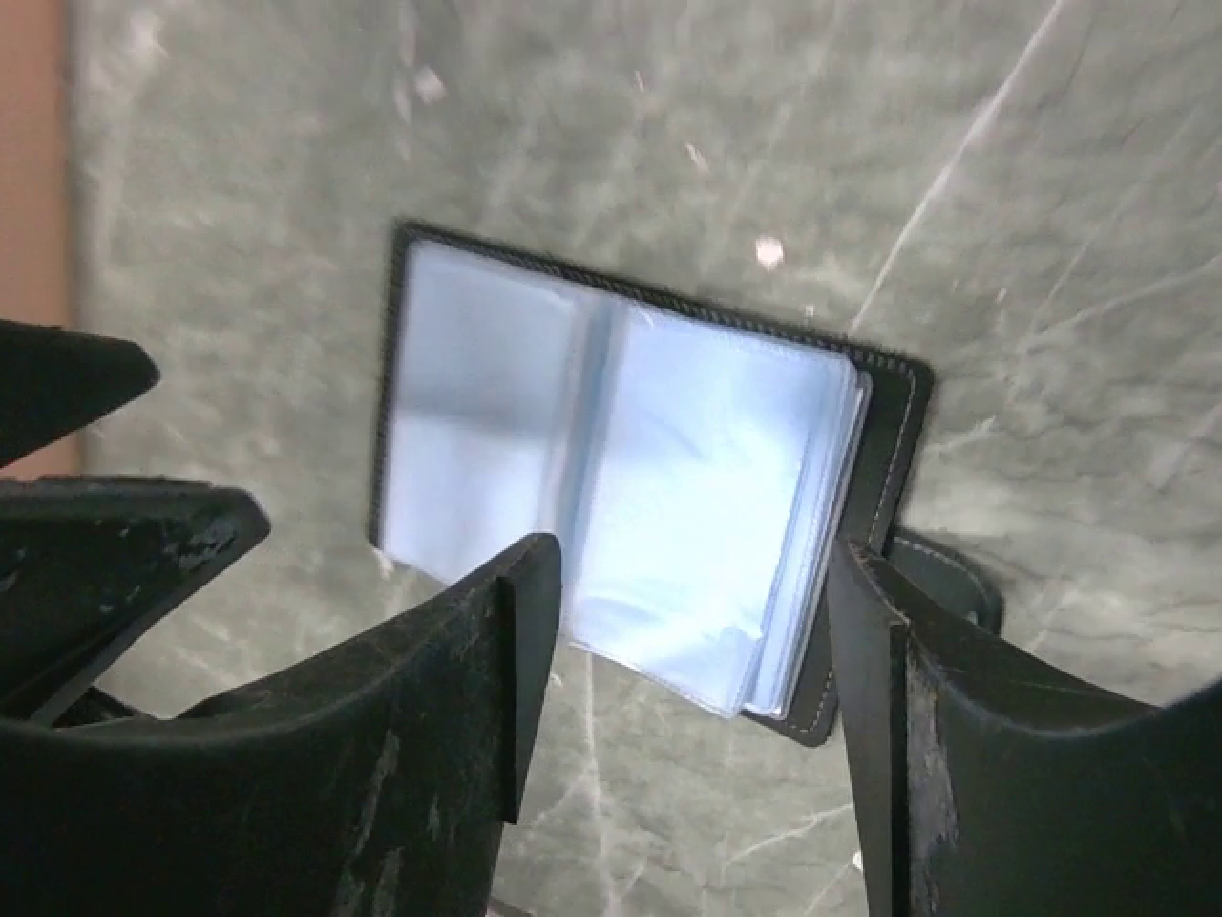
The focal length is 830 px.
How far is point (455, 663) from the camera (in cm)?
9.8
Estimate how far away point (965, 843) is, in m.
0.069
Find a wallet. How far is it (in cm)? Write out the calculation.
Position in the image: (629, 419)
Endpoints: (571, 641), (669, 293)
Apparent size = √((669 - 571)² + (641 - 293)²) = 362 px
Physical size ≈ 10.1 cm
Distance = focal length × physical size / apparent size = 830 × 10.1 / 362 = 23.2 cm
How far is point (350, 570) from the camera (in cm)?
27.8
